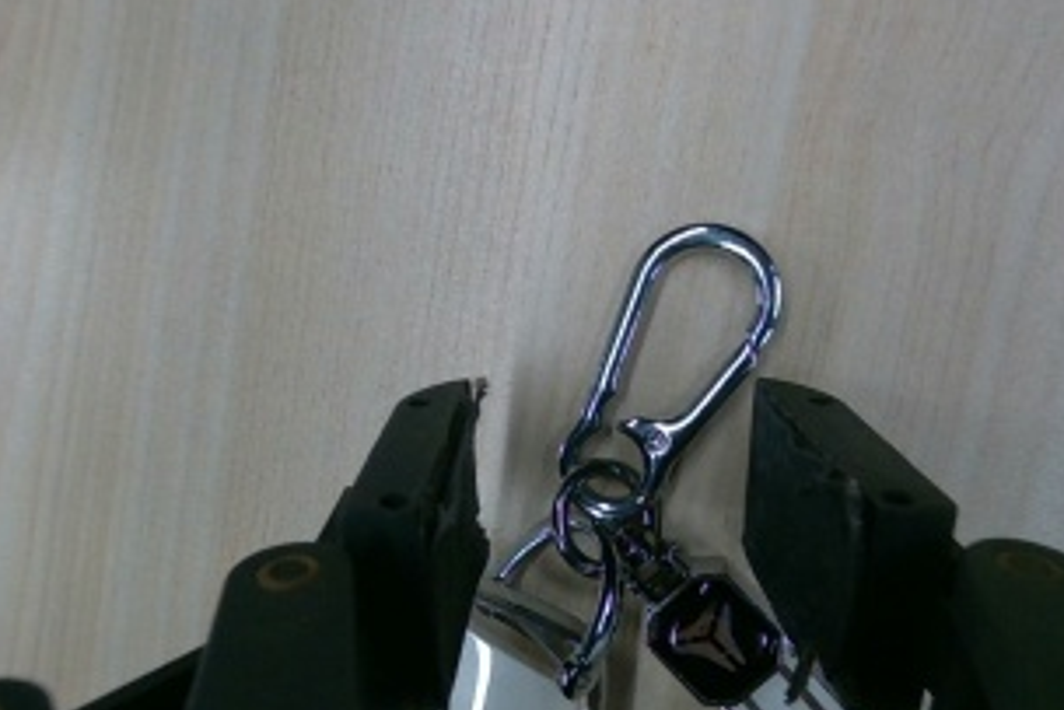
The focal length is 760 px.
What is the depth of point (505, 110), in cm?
11.6
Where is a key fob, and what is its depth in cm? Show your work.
Pixel: (712, 638)
Endpoints: (671, 596), (760, 685)
Apparent size = √((760 - 671)² + (685 - 596)²) = 126 px
True size ≈ 1.8 cm
Distance from the camera = focal length × true size / apparent size = 760 × 1.8 / 126 = 10.9 cm
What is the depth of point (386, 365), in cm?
12.3
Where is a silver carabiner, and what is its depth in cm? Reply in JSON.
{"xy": [663, 438], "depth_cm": 11.1}
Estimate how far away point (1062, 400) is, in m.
0.105
